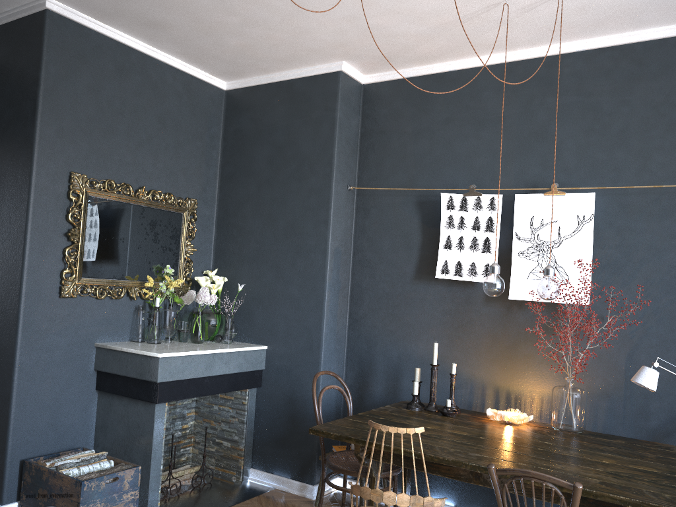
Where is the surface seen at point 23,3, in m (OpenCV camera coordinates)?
(-1.88, -1.55, 3.50)

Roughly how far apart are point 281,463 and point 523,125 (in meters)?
2.80

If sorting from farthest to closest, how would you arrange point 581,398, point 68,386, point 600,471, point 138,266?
1. point 138,266
2. point 68,386
3. point 581,398
4. point 600,471

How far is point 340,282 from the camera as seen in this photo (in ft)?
13.7

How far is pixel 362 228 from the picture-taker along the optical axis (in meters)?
4.27

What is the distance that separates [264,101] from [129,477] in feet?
9.08

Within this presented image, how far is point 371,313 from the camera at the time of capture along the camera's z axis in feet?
13.7

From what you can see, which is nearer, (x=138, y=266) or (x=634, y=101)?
(x=634, y=101)

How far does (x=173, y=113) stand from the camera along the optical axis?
4.25 meters

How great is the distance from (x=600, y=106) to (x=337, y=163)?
170cm

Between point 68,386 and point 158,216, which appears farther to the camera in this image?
point 158,216

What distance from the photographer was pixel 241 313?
4.43 metres

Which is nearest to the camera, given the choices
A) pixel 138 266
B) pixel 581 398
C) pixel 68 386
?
pixel 581 398

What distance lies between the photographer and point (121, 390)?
3645mm

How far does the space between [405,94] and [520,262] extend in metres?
1.48

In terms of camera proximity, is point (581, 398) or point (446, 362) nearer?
point (581, 398)

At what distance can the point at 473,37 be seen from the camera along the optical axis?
141 inches

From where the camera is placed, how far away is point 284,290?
4228mm

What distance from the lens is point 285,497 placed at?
3.93 meters

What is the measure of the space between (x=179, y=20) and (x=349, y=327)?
232 cm

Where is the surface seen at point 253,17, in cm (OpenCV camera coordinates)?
(-51, -146, 349)

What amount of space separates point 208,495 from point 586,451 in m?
2.39

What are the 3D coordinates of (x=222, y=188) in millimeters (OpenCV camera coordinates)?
(-911, -588, 4629)
